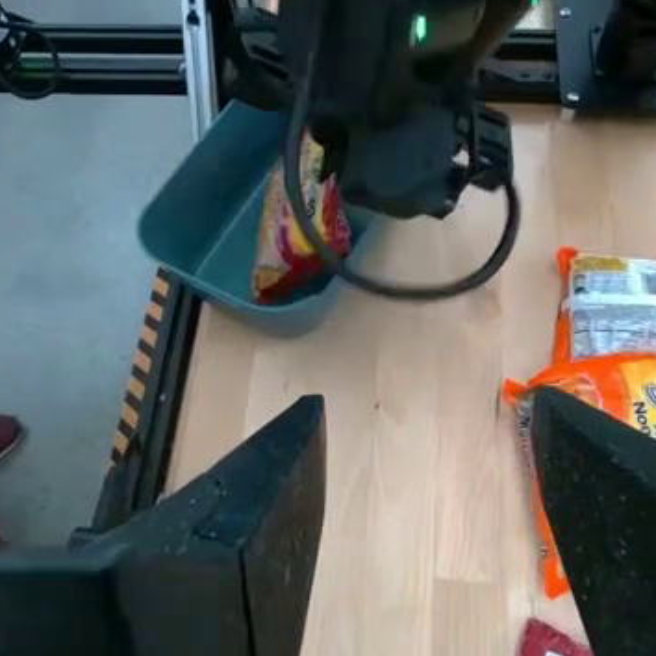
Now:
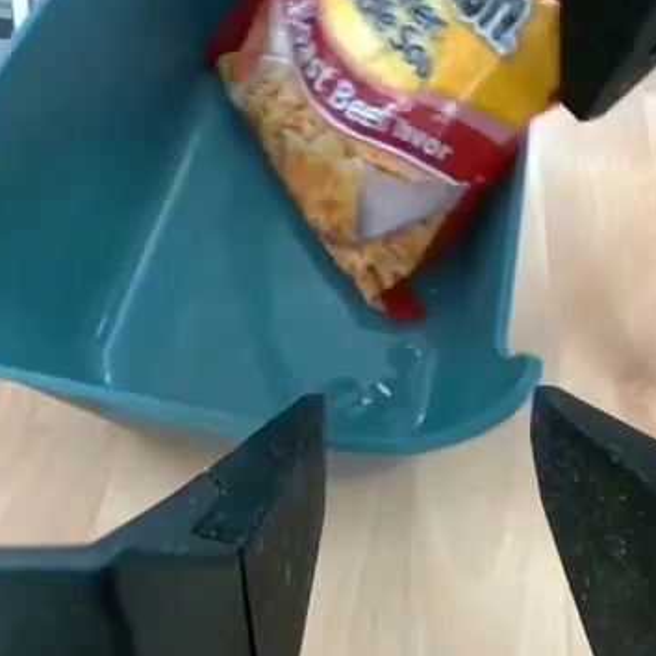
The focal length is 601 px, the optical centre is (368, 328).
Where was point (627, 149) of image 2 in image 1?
hidden
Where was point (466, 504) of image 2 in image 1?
[401, 345]
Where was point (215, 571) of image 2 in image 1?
on the gripper
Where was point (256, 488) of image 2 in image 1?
on the gripper
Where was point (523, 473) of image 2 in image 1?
[425, 332]
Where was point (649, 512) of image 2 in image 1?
on the gripper
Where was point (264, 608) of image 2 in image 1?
on the gripper
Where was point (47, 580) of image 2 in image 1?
on the gripper
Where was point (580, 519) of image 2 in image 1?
on the gripper
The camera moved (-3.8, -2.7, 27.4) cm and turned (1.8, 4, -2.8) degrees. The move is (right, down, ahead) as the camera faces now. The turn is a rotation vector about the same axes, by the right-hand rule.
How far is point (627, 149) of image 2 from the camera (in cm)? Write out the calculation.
Same point in image 1: hidden, so can't triangulate
Depth ≈ 25.0 cm
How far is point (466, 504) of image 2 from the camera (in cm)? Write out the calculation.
Same point in image 1: (401, 345)
Lens distortion: small
With the camera's turn undone = (401, 345) rotated by (-1.8, -4, 2.8) degrees = (358, 364)
Parallax in y = 364 - 504 = -140 px
Pixels from centre = 364 - 328 = 36 px
Depth = (focal length * move down - pixels from centre * move ahead) / parallax = (601 * (-2.7) - 36 * 27.4) / (-140) = (-1622.7 - 986.4) / (-140) = -2609.1 / (-140) = 18.6 cm
